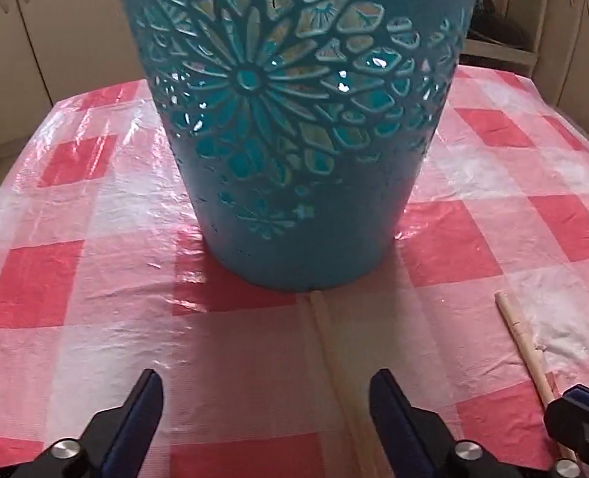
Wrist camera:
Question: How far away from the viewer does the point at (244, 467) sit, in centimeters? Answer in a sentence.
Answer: From where the picture was taken, the point at (244, 467) is about 11.0 cm away.

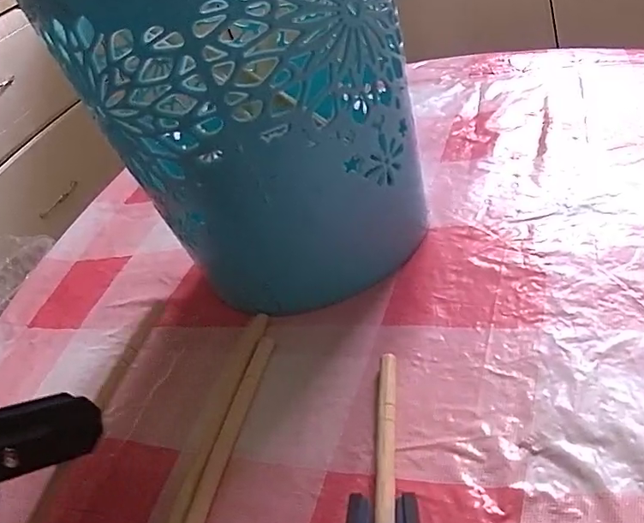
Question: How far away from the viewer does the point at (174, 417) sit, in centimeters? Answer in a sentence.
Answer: From where the picture was taken, the point at (174, 417) is about 17.7 cm away.

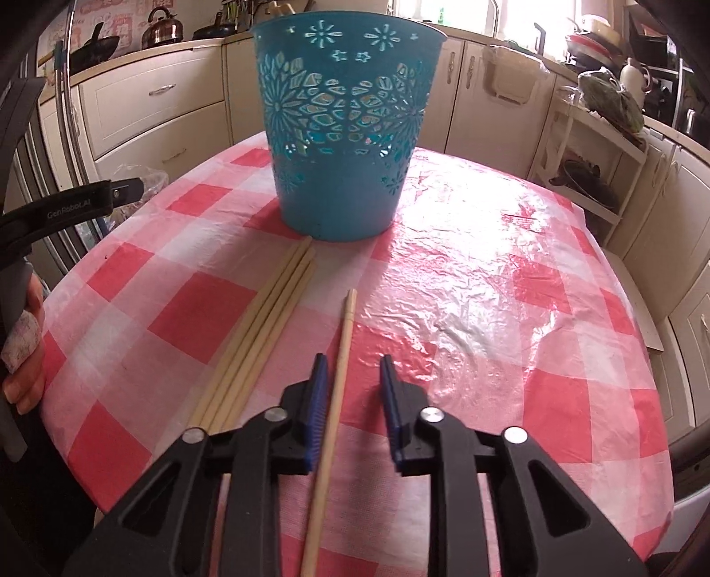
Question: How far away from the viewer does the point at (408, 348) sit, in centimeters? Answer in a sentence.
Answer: From where the picture was taken, the point at (408, 348) is about 14.3 cm away.

